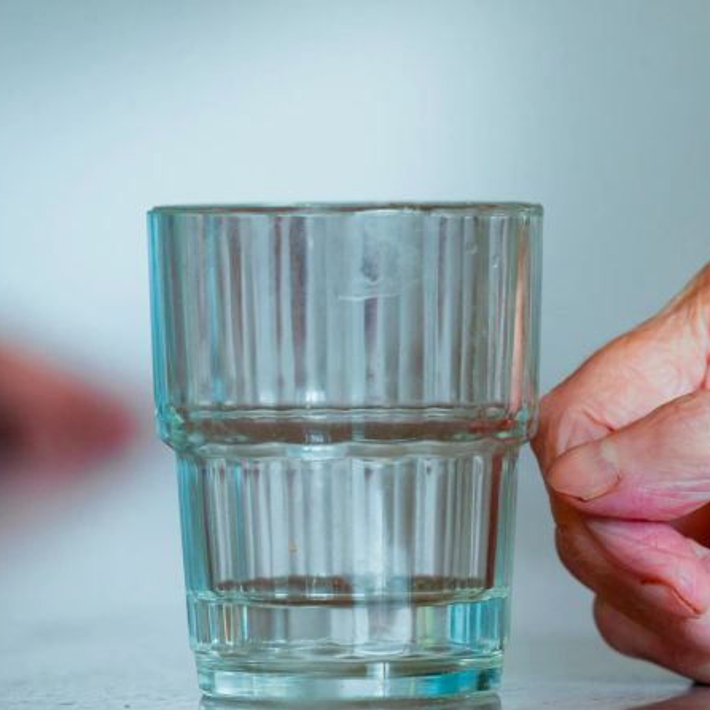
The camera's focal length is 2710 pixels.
### How wide is the clear glass tumbler at (344, 438) where the fingers would close on it? (in mm) Reply in plain English.
Maybe 69 mm.

